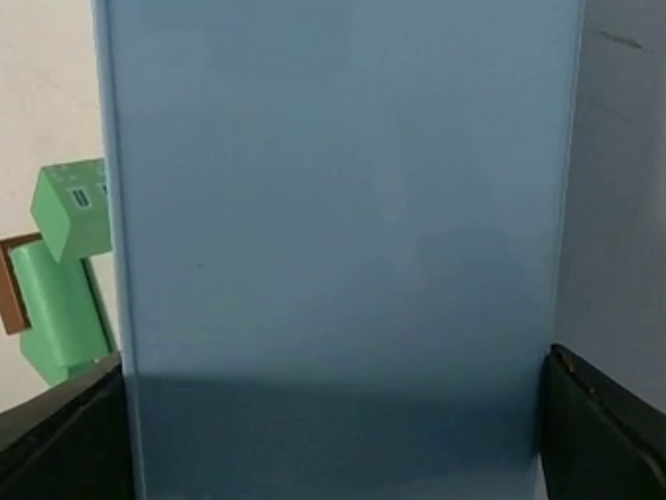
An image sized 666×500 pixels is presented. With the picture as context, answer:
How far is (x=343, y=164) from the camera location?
0.371 ft

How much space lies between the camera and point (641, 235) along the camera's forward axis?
157 mm

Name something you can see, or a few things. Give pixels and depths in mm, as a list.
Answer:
- small blue box (345, 184): 114 mm

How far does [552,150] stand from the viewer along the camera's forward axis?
4.54 inches

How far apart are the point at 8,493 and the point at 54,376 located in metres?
0.315

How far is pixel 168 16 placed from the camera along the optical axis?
10.7cm

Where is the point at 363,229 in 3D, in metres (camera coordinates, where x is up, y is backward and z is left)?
(0.003, -0.116, -0.005)

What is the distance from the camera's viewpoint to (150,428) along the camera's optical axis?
4.79 inches

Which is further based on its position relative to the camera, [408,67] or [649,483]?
[408,67]

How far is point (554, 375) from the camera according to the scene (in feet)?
0.425

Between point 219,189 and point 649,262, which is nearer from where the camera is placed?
point 219,189

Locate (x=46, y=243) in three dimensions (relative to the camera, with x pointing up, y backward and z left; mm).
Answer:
(3, -366, 132)

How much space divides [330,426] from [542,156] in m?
0.054

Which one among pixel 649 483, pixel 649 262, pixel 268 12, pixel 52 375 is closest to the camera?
pixel 649 483

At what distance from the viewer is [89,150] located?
0.352 meters

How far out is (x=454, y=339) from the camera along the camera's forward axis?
12.1cm

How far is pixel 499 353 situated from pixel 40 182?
9.92 inches
